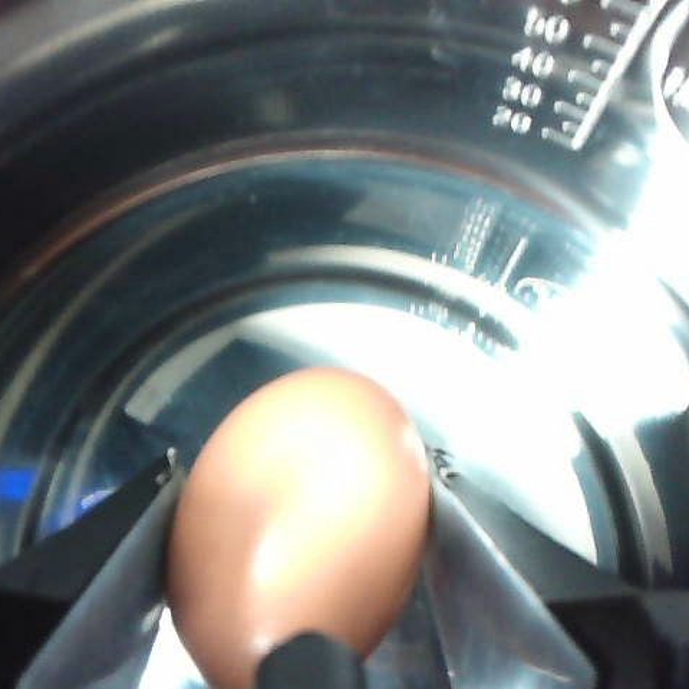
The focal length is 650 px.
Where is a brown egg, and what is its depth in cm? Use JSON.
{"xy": [303, 516], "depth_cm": 9.9}
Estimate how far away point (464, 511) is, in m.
0.108
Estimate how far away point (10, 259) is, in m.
0.147
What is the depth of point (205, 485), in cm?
11.1
